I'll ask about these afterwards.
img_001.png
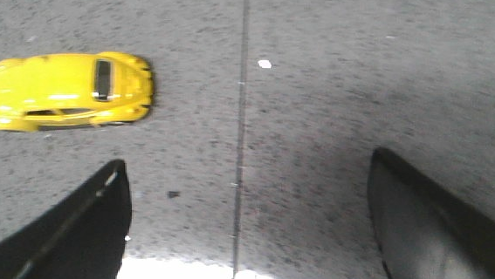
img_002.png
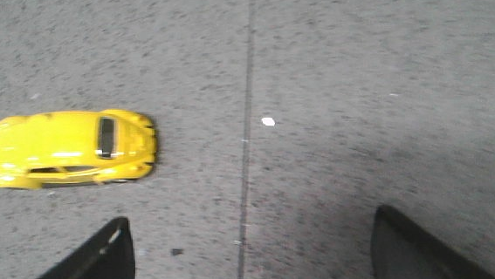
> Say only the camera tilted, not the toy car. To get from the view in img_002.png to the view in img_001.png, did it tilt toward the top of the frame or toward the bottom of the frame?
toward the bottom of the frame
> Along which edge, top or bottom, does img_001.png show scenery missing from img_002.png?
bottom
